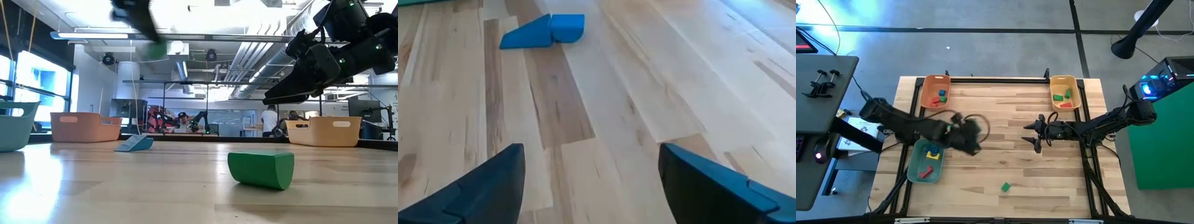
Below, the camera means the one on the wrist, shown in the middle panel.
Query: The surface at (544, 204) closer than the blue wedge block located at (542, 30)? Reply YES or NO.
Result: YES
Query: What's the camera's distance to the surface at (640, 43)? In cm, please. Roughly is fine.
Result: 33 cm
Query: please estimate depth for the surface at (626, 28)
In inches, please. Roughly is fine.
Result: 14 in
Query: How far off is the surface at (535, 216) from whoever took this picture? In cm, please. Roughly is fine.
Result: 19 cm
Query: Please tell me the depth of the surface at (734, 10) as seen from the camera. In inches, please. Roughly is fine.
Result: 15 in
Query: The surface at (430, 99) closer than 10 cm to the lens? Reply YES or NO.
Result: NO
